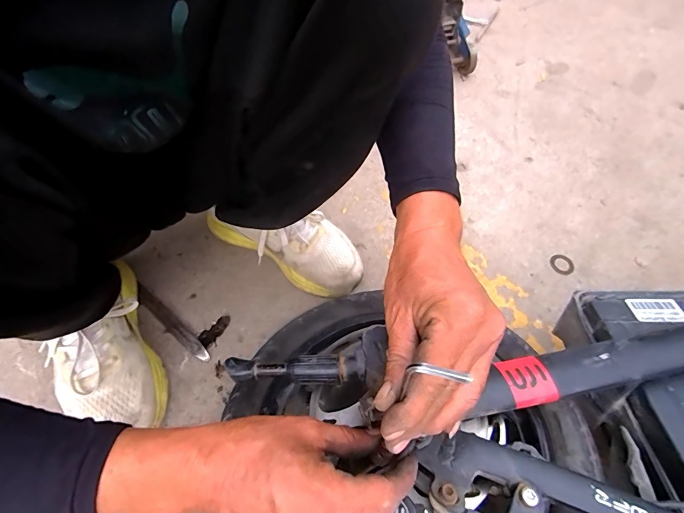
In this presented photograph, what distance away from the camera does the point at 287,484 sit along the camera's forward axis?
0.210 m

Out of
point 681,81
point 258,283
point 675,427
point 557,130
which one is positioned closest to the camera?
point 675,427

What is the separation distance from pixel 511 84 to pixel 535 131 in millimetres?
166

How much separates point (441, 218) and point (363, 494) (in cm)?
18.9

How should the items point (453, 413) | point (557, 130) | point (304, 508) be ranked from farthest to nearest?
1. point (557, 130)
2. point (453, 413)
3. point (304, 508)

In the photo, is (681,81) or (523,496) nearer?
(523,496)

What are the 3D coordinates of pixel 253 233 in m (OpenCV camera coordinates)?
(-0.123, -0.032, 0.506)

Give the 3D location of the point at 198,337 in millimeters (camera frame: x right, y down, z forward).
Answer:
(-197, 110, 499)

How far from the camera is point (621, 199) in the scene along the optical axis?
66.9 cm

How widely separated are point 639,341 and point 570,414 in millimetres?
95

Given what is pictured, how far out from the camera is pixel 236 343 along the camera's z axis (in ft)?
1.655

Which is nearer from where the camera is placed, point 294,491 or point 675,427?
point 294,491

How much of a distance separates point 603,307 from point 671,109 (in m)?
0.726

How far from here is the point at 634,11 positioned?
105.8 cm

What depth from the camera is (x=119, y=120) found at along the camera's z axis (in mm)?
233

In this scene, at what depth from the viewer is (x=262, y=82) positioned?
210 mm

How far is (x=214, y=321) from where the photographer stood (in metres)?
0.517

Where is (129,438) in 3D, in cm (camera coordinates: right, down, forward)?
(-13.0, 11.2, 22.4)

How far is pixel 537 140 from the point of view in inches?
29.54

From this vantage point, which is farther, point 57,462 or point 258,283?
point 258,283

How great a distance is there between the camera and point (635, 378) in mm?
318

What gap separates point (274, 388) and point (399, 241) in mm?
215

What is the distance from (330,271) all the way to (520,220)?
369 mm
